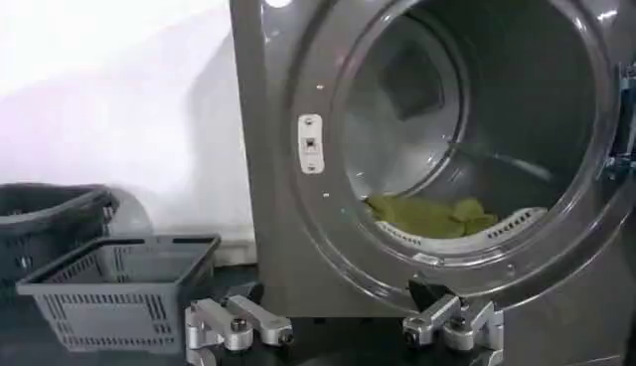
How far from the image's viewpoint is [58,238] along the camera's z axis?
62.6 cm

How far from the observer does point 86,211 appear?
25.92 inches

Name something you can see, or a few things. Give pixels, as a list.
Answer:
- clothes [427,215]
- dryer [277,239]

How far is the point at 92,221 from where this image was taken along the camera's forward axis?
2.244 feet

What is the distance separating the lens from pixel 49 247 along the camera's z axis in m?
0.617

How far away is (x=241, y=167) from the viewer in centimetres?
69.9
